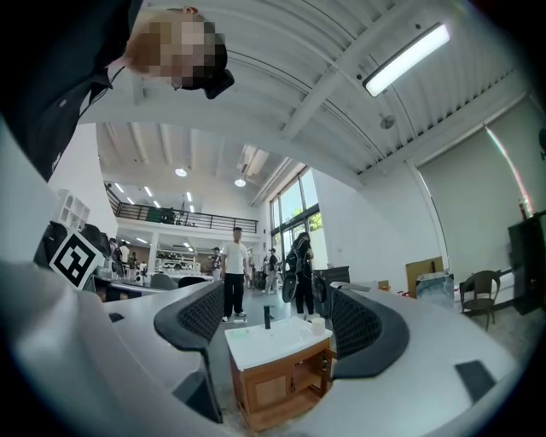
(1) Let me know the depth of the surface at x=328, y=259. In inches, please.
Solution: 114.7 inches.
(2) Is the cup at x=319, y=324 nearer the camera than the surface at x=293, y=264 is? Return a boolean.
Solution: True
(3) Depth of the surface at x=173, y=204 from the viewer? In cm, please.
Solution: 571.7 centimeters.
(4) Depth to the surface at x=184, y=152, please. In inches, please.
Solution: 192.9 inches.
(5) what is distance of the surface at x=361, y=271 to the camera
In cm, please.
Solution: 216.1 centimeters.
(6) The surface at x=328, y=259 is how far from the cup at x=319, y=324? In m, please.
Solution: 2.515 meters.
